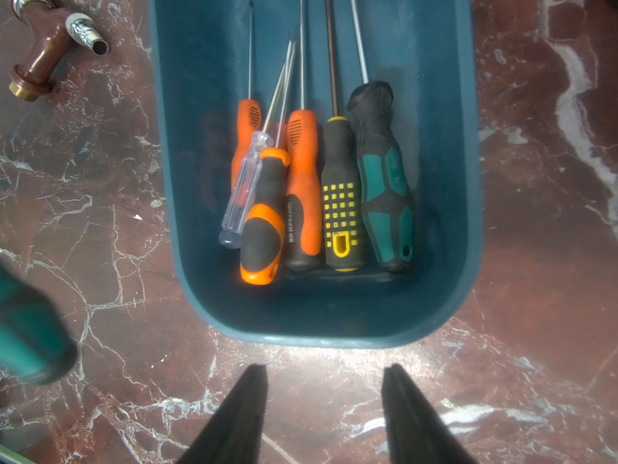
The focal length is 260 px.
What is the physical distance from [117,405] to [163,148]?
10.86 inches

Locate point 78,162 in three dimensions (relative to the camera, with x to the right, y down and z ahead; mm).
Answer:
(-240, -68, 286)

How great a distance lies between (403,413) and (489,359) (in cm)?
13.4

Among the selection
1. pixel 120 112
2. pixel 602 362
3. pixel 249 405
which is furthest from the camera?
pixel 120 112

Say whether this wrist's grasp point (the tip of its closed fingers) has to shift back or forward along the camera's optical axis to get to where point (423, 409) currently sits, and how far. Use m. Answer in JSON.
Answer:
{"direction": "back", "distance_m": 0.026}

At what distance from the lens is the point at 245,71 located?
0.208 meters

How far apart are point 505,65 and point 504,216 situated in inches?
3.40

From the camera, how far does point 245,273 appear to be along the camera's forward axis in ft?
0.523

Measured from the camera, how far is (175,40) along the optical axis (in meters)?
0.165

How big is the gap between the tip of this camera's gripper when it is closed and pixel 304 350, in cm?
12.2

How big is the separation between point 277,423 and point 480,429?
15.4 cm

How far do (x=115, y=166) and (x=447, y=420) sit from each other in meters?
0.352

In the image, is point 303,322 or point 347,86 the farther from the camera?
point 347,86

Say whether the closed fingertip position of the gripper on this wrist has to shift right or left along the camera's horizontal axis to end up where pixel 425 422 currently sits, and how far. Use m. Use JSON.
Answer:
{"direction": "right", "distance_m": 0.024}

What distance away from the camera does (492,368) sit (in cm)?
16.5

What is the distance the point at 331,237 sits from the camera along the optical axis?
0.542 feet

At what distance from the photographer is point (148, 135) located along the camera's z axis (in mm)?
252

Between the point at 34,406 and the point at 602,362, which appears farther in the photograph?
the point at 34,406

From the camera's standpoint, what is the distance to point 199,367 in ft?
0.812

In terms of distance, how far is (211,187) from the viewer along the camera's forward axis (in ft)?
0.611

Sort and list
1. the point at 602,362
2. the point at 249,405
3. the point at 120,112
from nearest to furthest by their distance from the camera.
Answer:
the point at 249,405, the point at 602,362, the point at 120,112

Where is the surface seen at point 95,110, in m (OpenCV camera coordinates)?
(-0.214, -0.115, 0.273)

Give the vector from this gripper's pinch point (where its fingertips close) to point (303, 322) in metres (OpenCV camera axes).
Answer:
(-0.009, -0.002, 0.053)

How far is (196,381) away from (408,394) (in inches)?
9.29

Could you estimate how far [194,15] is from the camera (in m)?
0.178

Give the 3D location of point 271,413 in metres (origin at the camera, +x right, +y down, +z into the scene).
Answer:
(-0.031, 0.143, 0.224)

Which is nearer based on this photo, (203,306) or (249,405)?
(249,405)
